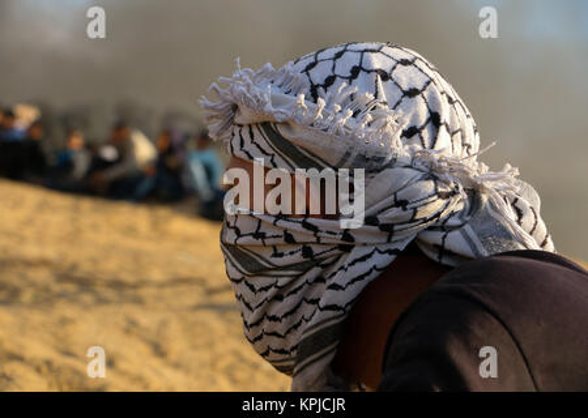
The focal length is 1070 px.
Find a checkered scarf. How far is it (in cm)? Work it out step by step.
Location: (397, 195)
Edges: (248, 338), (442, 77)
Size in pixels = √((442 - 248)² + (338 - 77)²) = 325 px
Actual size ≈ 29.0 cm
Depth = focal length · actual size / size in pixels = 1070 · 29.0 / 325 = 95.5 cm
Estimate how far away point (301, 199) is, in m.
0.961
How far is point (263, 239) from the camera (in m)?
0.970
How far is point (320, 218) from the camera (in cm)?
95.2
